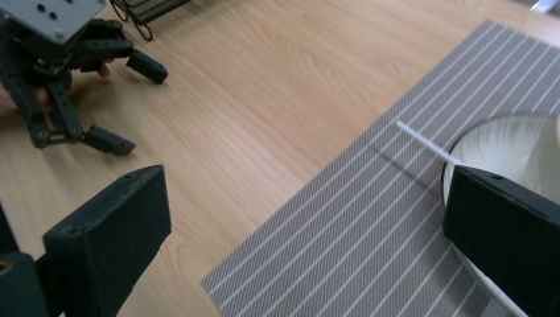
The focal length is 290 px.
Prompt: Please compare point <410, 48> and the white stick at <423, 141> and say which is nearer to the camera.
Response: the white stick at <423, 141>

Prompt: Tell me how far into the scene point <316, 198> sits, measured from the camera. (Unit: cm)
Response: approximately 24.3 cm

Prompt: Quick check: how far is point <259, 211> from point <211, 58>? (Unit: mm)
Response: approximately 206 mm

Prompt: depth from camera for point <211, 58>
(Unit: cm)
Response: approximately 34.5 cm

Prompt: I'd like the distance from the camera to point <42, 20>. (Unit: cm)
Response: approximately 20.1 cm

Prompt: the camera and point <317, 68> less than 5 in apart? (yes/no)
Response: no

